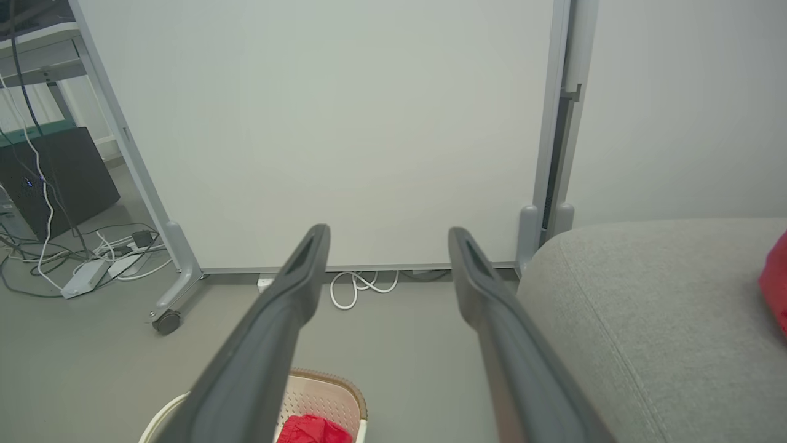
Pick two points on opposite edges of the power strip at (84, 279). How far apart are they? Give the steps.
Physical size ≈ 17.4 cm
Opposite edges: (71, 297), (100, 259)
Size in the image = √((100 - 71)² + (297 - 259)²) = 48 px
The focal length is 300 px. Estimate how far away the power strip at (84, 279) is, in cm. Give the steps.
Distance from the camera = focal length · physical size / size in the image = 300 · 17.4 / 48 = 108.8 cm
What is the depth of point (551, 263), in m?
0.400
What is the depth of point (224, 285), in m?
0.957
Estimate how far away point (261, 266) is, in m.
0.886
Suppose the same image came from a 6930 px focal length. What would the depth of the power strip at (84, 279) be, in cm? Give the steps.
Distance from the camera = focal length · physical size / size in the image = 6930 · 17.4 / 48 = 2512.1 cm
